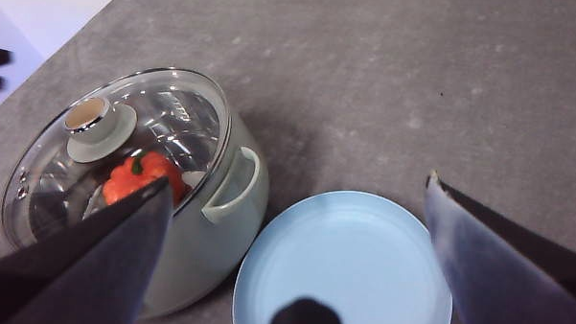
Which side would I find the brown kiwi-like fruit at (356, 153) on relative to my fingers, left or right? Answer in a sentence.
There isn't a brown kiwi-like fruit in this view.
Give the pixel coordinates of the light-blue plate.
(345, 268)
